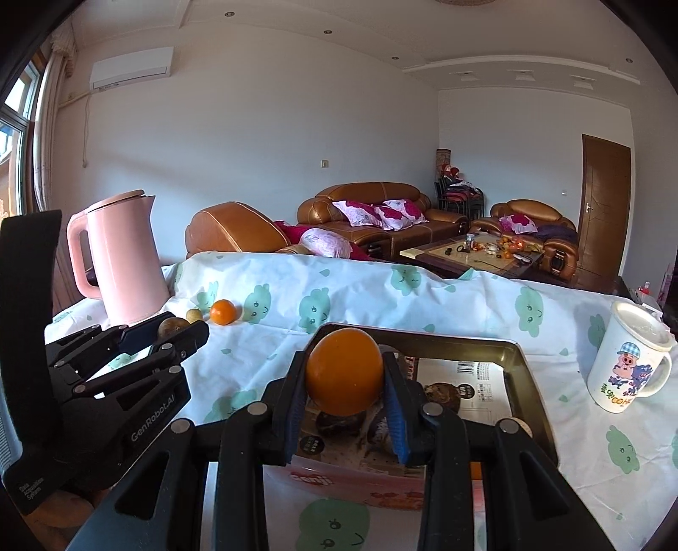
What's the actual width across the orange at pixel (x=344, y=366)?
Looks like 3.2 cm.

Give me the depth of the orange at pixel (x=344, y=366).
Around 10.0 cm.

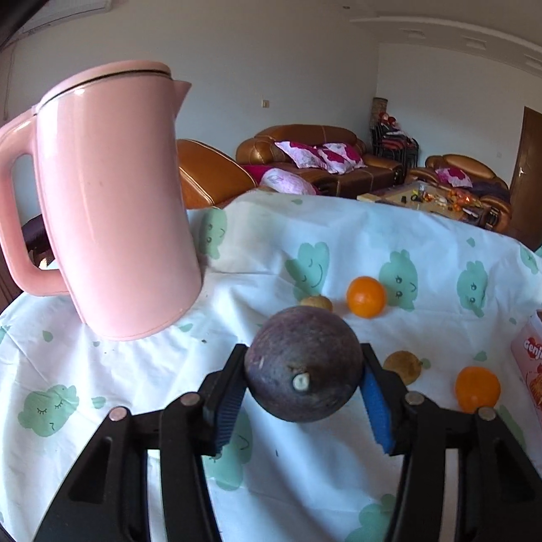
Give me the depth of the cloth at pixel (x=463, y=287).
Around 24.1 cm.

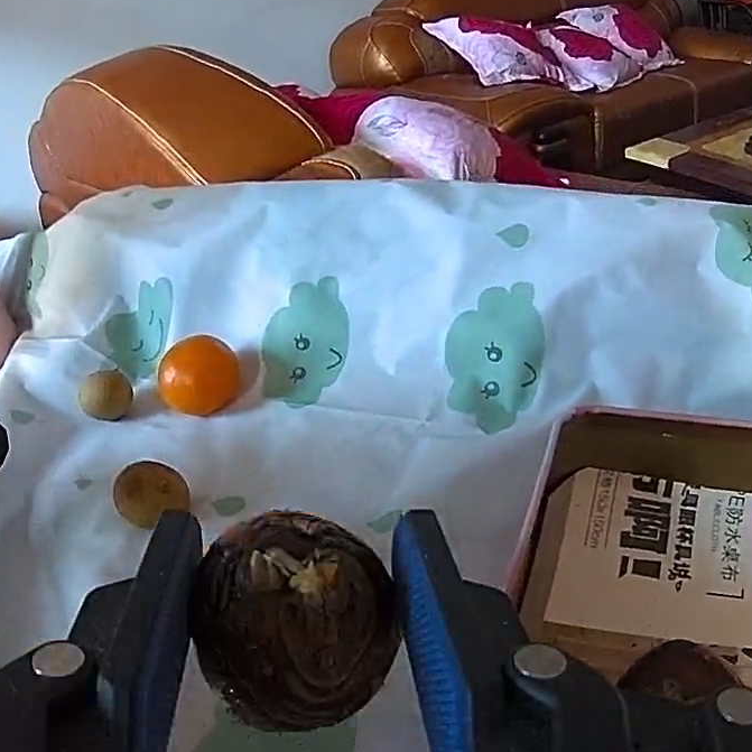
Give me the depth of the small brown fruit at pixel (x=149, y=488).
Around 25.0 cm.

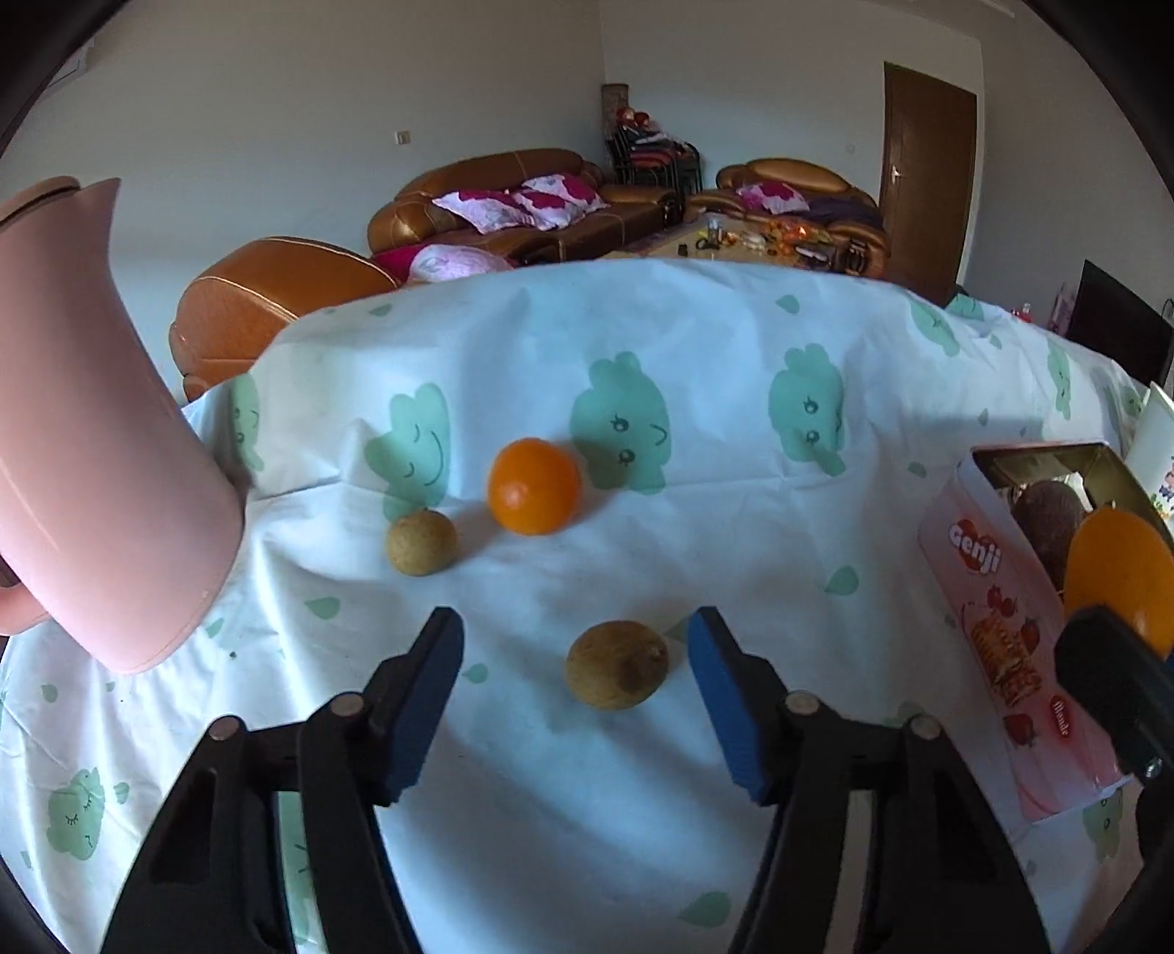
Give me the depth of the small orange at pixel (x=532, y=475).
Around 16.2 cm.

